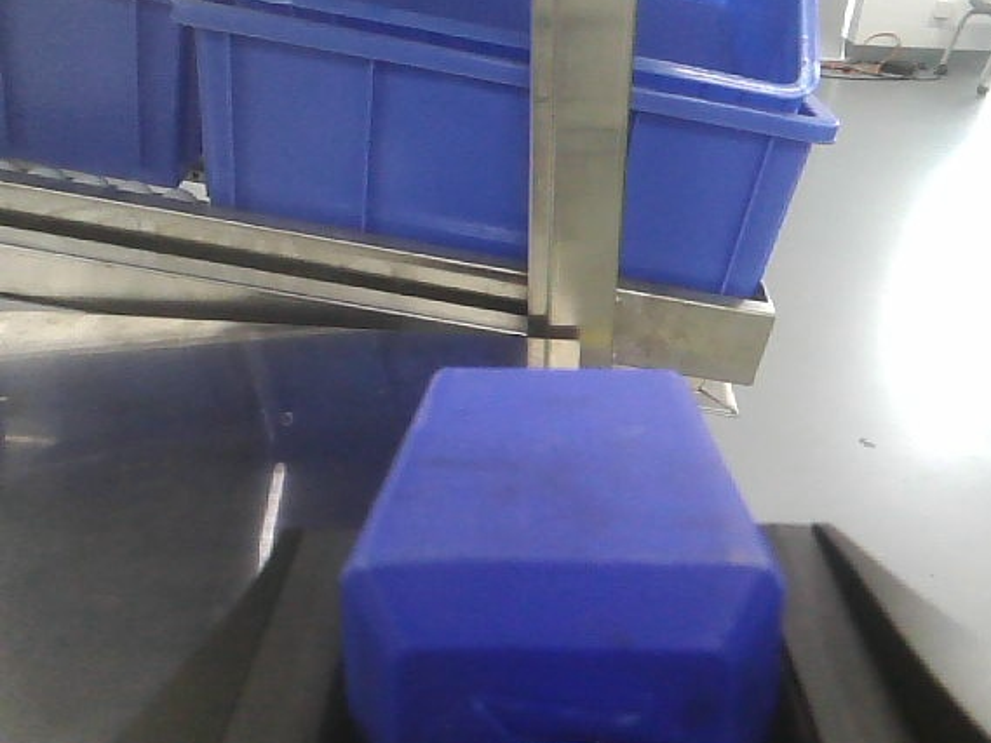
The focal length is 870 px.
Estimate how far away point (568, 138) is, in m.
0.548
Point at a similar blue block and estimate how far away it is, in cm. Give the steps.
Location: (563, 580)
Endpoints: (343, 582), (781, 582)
Size in the image = 781 - 343 = 438 px
Actual size ≈ 3.9 cm
Distance from the camera = focal length · actual size / size in the image = 870 · 3.9 / 438 = 7.7 cm
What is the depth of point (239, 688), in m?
0.080
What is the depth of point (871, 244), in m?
2.481
